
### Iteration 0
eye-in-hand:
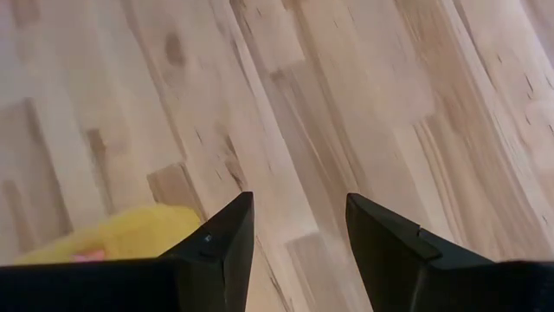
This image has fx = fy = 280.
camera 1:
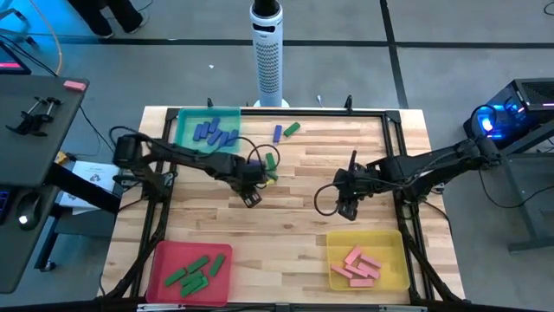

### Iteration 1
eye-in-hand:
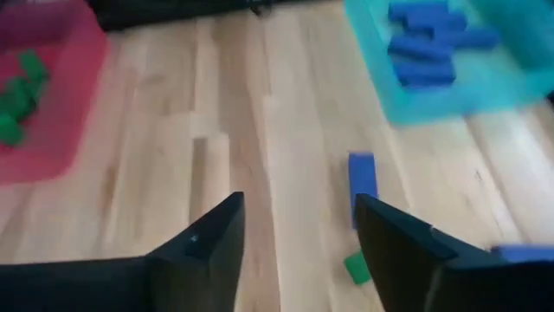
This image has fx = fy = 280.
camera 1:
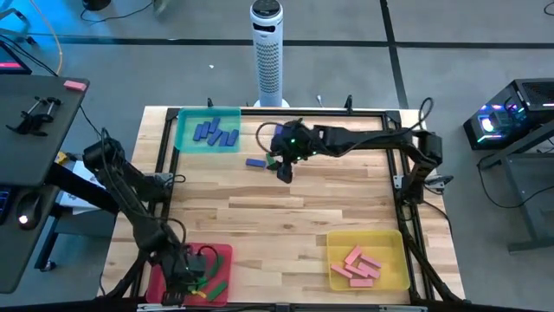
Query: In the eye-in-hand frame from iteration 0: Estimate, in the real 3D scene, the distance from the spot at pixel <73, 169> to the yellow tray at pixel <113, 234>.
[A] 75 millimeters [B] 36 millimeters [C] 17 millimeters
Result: [A] 75 millimeters
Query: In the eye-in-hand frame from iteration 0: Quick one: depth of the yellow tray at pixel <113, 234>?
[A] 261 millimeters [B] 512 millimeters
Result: [A] 261 millimeters
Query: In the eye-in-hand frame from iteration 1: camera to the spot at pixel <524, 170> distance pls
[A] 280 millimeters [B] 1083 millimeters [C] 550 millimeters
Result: [A] 280 millimeters
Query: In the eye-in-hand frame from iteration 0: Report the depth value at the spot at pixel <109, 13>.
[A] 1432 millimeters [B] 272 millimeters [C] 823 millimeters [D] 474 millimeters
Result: [B] 272 millimeters
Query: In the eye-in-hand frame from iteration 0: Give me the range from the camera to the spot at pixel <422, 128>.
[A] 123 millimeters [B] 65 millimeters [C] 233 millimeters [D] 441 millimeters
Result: [C] 233 millimeters
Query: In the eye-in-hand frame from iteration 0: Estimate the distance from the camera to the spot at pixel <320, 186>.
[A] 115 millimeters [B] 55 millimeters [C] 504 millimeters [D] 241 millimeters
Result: [D] 241 millimeters
